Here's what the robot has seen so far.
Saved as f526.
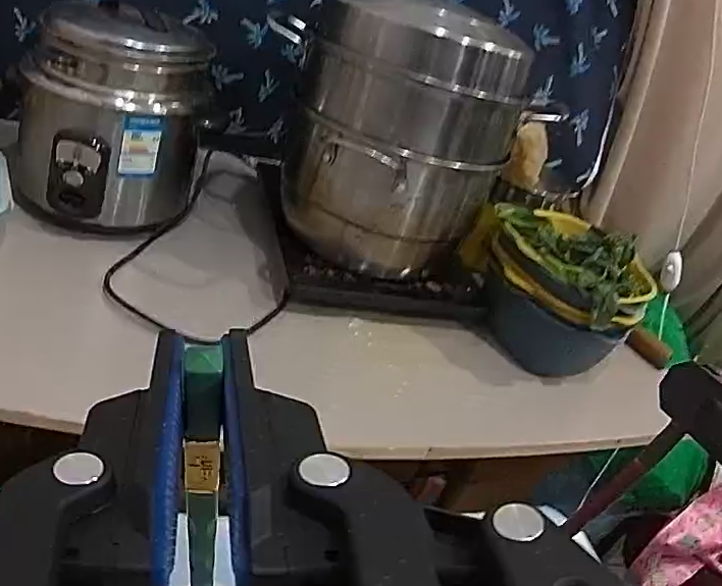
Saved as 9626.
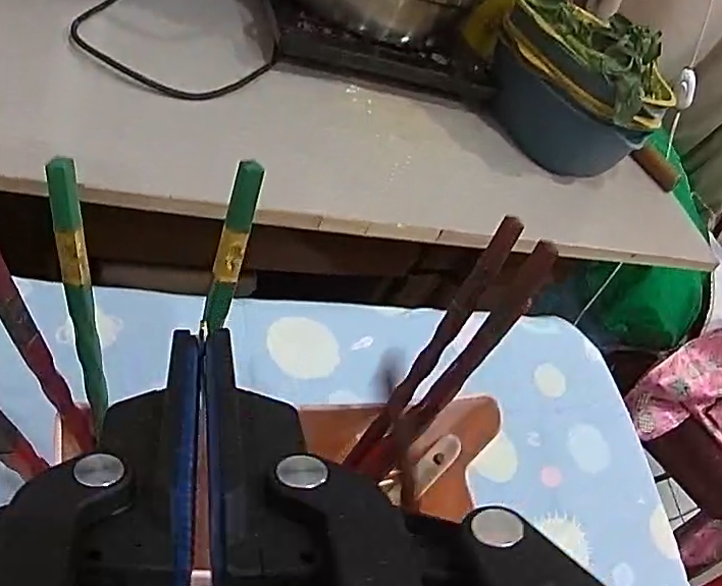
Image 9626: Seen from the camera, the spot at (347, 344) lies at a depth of 46.3 cm.
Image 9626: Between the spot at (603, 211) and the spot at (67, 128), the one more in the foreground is the spot at (67, 128).
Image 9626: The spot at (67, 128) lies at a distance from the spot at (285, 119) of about 20.5 cm.
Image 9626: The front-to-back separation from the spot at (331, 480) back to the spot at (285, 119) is 48.1 cm.
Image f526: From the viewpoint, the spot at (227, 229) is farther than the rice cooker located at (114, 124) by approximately 21.1 cm.
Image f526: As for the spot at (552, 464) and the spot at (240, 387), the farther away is the spot at (552, 464).
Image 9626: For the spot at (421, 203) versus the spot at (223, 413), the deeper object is the spot at (421, 203).
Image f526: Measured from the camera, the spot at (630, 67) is 101.8 cm away.
